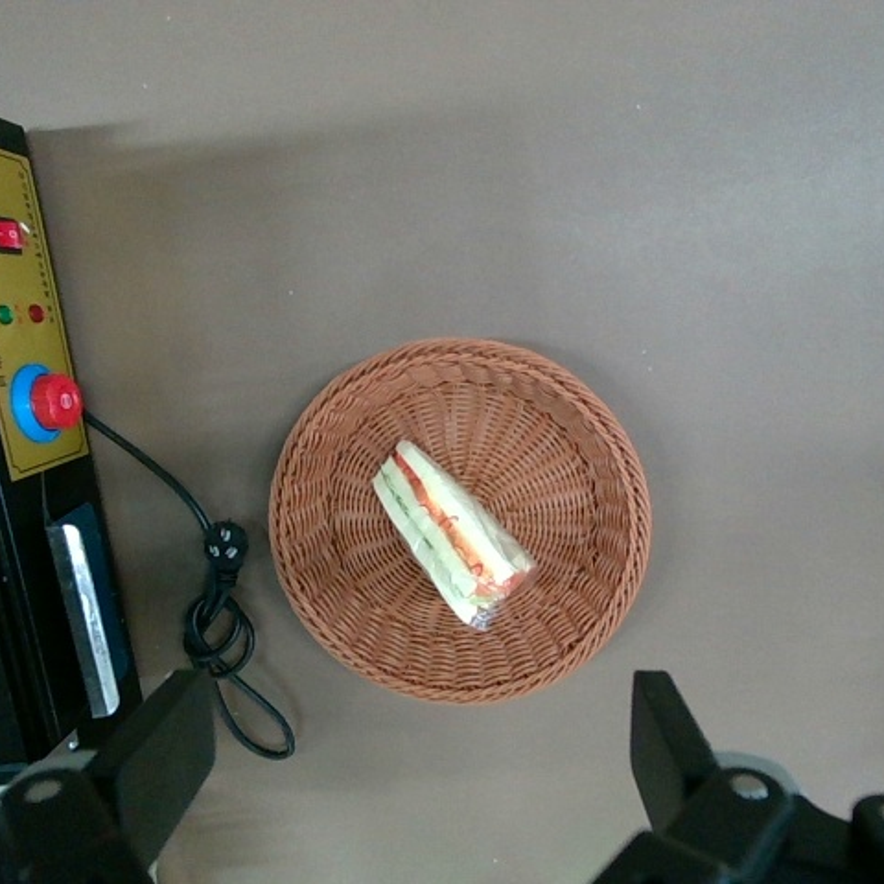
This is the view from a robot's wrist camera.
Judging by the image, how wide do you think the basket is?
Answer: 11.4 inches.
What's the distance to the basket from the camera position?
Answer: 22.4 inches.
